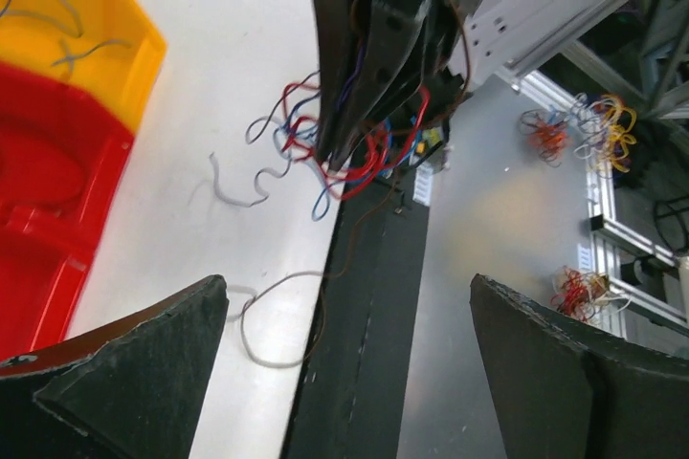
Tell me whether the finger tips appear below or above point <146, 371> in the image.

Above

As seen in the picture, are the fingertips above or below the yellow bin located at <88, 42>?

Below

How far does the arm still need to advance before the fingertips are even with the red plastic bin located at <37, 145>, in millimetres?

222 millimetres

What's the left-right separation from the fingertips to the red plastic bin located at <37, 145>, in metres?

0.294 metres left

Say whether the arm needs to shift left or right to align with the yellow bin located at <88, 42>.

Left

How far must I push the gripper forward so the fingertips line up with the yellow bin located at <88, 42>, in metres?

0.343 metres

